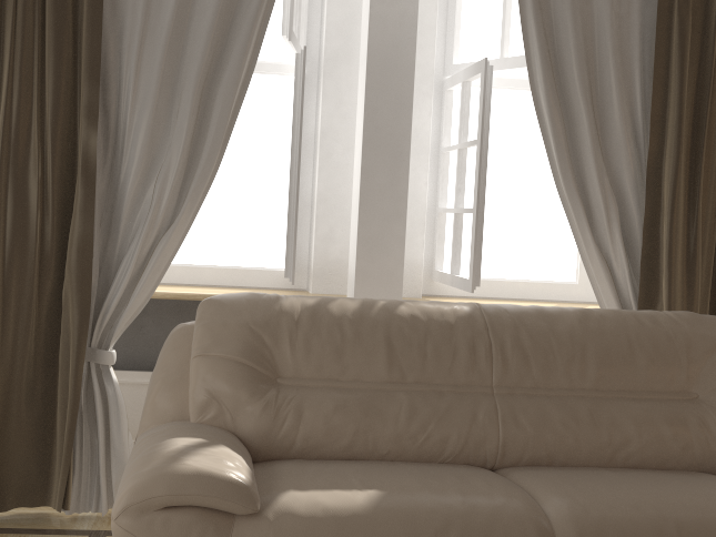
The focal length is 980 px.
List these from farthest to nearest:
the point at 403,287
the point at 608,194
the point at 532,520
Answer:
the point at 403,287 → the point at 608,194 → the point at 532,520

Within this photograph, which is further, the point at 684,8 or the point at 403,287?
the point at 403,287

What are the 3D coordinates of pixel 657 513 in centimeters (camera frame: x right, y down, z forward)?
(74, 60, 249)

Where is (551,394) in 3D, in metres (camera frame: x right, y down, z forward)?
(0.57, 0.37, 2.98)

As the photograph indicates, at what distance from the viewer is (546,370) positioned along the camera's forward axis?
3.00 meters

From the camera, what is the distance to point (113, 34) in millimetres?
3496

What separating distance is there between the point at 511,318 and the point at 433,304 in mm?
243

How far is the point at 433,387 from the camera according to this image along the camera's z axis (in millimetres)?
2926

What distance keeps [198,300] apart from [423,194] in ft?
3.68

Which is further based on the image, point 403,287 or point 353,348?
point 403,287

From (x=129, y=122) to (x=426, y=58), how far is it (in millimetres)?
1486

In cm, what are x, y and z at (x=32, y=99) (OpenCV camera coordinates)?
(-115, -60, 340)

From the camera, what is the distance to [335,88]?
14.2ft

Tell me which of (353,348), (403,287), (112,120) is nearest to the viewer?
(353,348)

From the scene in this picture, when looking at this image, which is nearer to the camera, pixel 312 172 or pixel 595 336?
pixel 595 336

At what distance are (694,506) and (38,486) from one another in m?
2.28

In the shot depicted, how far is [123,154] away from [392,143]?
1.11 m

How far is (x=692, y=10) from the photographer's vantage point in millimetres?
3729

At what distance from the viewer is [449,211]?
4299 mm

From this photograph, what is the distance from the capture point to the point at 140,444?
261 cm

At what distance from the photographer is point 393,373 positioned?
2920 mm

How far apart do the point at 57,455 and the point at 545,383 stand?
5.81 feet

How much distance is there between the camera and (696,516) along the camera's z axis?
2.50 metres
